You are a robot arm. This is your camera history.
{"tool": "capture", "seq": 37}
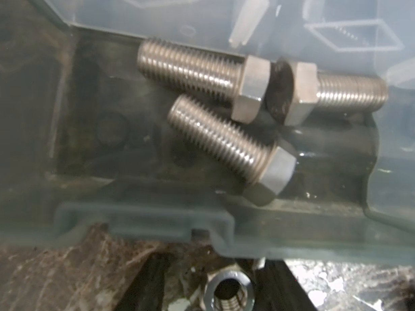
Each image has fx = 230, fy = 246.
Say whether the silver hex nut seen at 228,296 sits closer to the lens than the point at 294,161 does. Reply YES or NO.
NO
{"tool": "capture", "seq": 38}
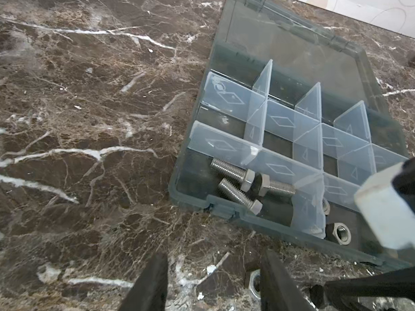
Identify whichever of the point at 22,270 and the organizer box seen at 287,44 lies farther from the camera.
organizer box seen at 287,44
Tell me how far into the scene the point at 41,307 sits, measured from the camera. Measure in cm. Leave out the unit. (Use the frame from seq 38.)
19
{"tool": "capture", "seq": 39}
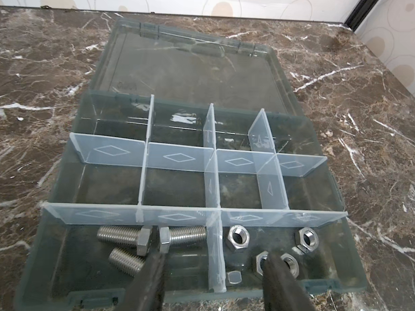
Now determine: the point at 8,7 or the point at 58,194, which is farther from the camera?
point at 8,7
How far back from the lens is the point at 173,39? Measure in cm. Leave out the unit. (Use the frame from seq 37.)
9
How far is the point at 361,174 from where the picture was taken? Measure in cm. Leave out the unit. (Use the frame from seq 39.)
36
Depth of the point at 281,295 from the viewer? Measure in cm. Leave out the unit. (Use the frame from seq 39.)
7
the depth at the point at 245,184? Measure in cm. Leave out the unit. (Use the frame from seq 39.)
30
